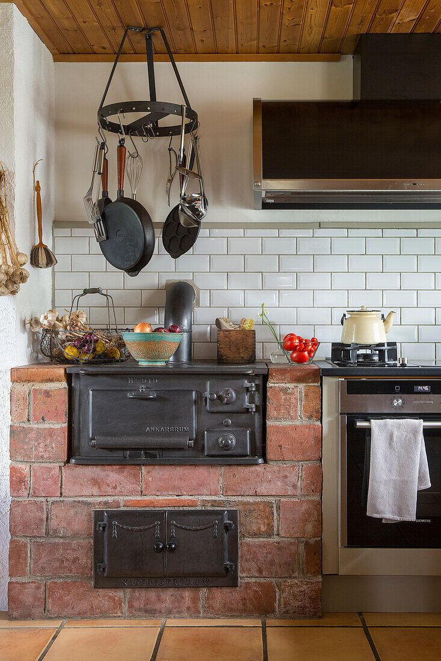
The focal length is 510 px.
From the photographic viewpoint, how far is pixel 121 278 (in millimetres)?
2691

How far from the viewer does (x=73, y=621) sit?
209 cm

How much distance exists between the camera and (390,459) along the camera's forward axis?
203 cm

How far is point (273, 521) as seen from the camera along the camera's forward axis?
6.89 ft

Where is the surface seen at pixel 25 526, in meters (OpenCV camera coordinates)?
(-0.80, 0.81, 2.11)

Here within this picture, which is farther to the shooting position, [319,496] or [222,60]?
[222,60]

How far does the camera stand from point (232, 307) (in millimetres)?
2699

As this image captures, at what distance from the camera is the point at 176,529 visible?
210 centimetres

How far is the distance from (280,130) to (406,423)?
4.57 feet

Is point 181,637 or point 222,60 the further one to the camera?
point 222,60

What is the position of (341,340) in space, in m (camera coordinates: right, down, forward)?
(0.59, 0.05, 2.48)

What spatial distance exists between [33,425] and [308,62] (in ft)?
7.41

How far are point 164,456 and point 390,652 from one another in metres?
1.10

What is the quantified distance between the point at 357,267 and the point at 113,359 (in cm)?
135

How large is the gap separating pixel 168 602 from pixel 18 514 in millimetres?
716

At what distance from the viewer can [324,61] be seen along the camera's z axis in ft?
8.78

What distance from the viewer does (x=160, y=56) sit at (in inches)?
105

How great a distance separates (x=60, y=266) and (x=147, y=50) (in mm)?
1155

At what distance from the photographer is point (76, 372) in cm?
211

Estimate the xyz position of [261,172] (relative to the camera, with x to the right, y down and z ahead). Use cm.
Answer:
(18, -71, 229)

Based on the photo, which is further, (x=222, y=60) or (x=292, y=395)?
(x=222, y=60)
